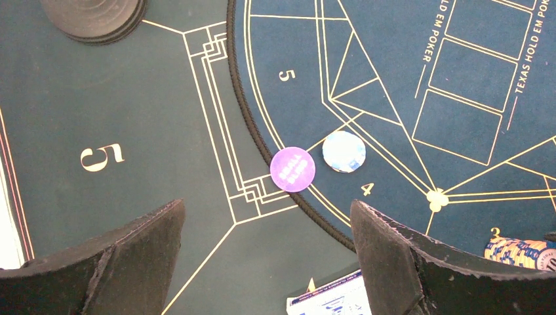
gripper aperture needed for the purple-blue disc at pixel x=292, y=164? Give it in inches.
I'd estimate 2 inches.
